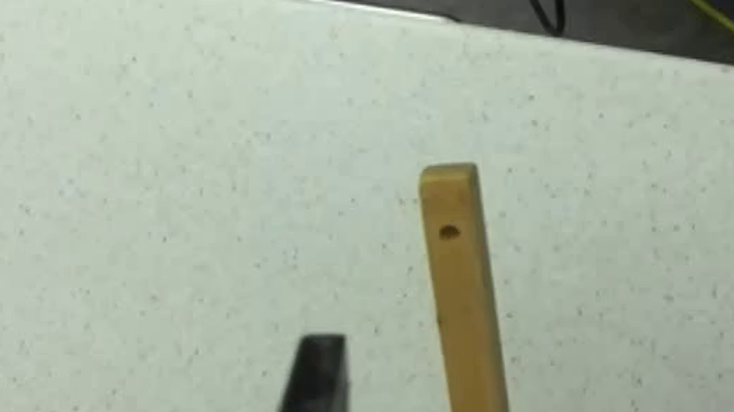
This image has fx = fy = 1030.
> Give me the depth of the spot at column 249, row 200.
Depth: 42.8 cm.
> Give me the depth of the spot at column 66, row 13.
Depth: 45.8 cm.
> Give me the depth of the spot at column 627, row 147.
Depth: 37.3 cm.
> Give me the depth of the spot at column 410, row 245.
Depth: 40.3 cm.
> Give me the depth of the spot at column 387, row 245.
Depth: 40.6 cm.
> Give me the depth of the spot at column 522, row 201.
Depth: 38.7 cm.
